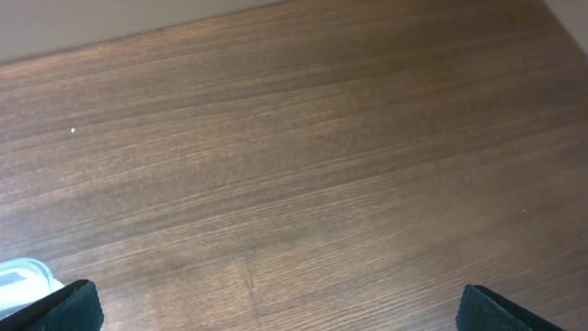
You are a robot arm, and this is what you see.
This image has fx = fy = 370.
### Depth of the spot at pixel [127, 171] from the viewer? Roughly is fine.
14 inches.

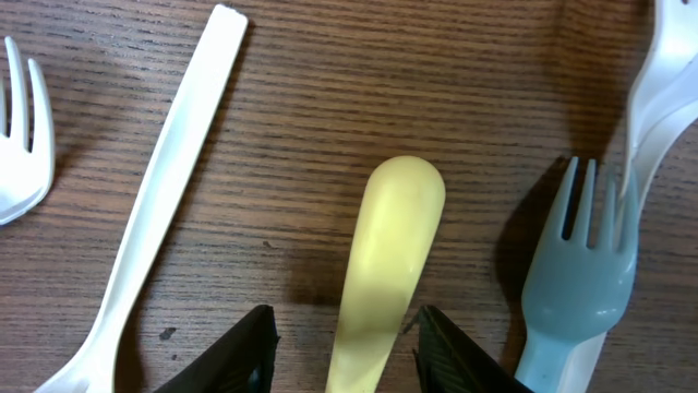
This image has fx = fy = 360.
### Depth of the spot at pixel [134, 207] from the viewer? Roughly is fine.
4 inches.

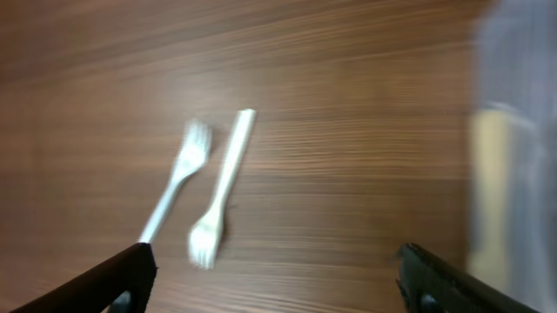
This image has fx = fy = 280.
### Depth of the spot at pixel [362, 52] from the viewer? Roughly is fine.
10 inches.

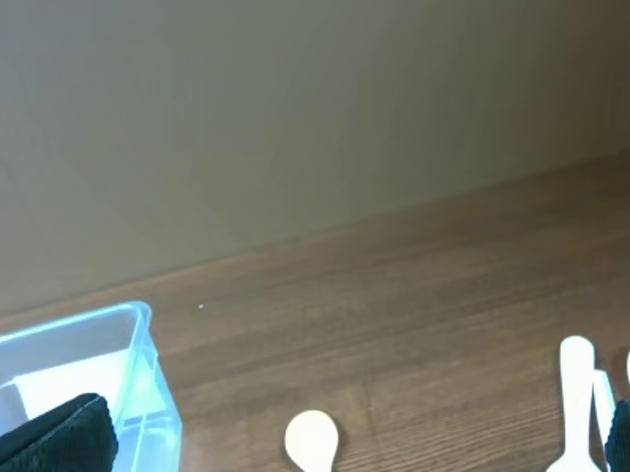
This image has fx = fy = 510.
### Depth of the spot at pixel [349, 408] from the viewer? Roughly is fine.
14 inches.

